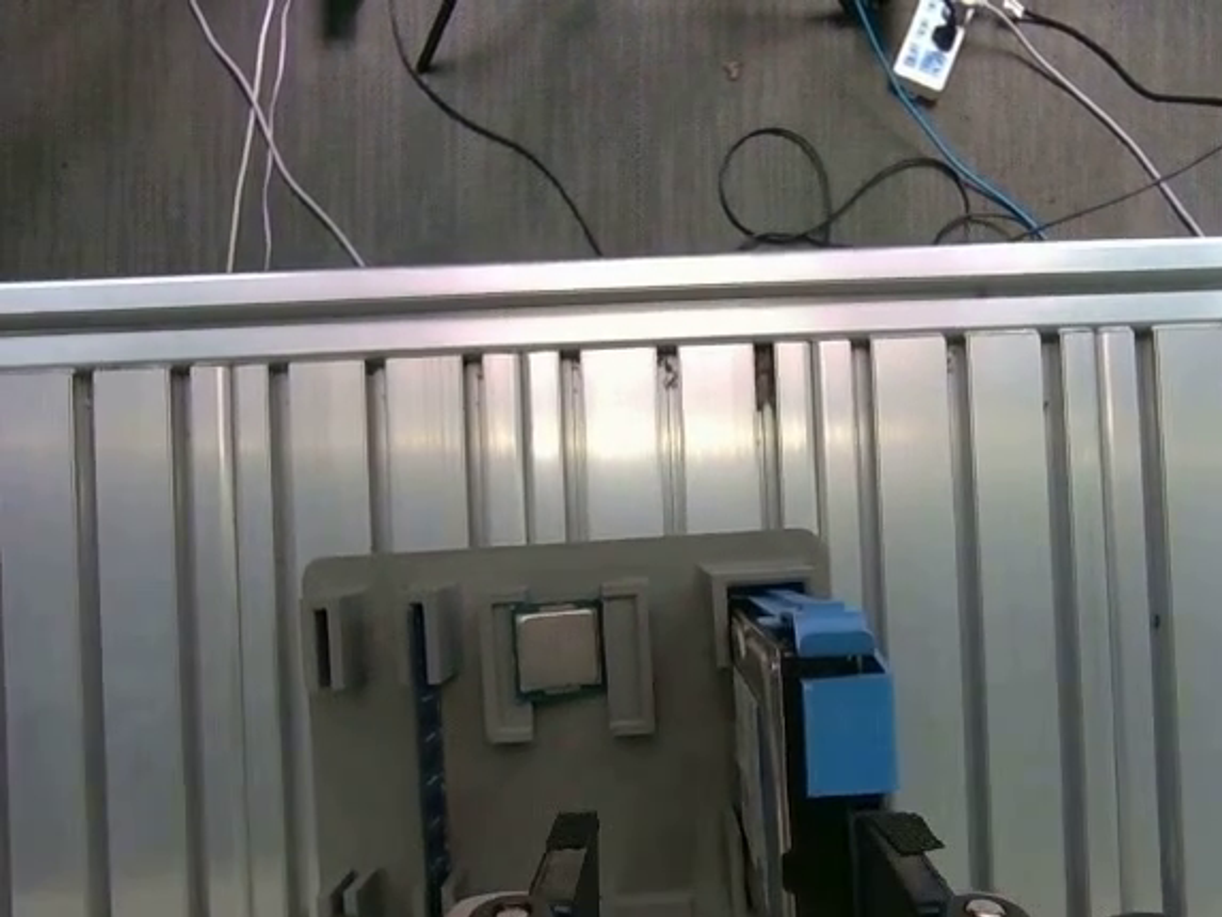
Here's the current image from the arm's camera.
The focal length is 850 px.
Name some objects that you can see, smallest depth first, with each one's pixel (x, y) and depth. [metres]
1. white power strip: [922, 62]; 1.191 m
2. black cable: [819, 235]; 1.208 m

